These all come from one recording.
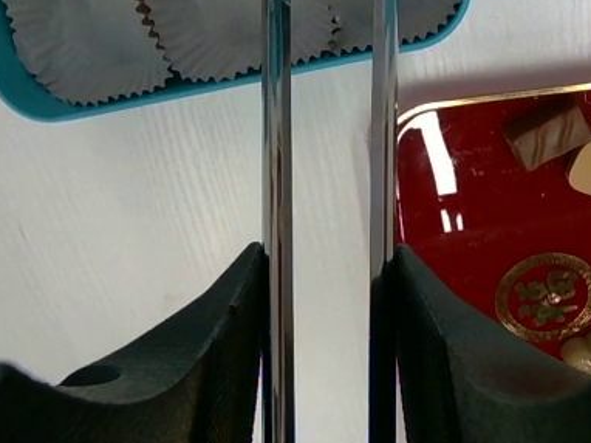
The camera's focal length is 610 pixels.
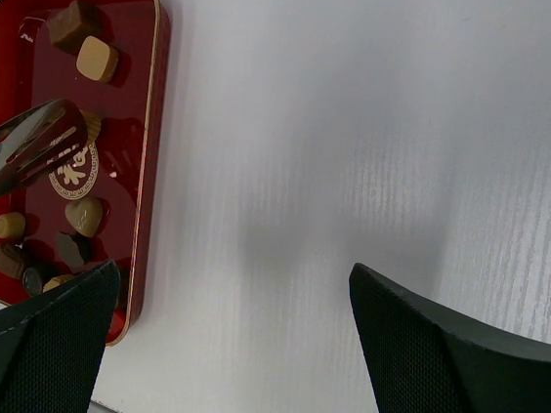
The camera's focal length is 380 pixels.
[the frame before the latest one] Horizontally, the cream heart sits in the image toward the right.
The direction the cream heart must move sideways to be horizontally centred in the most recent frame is right.
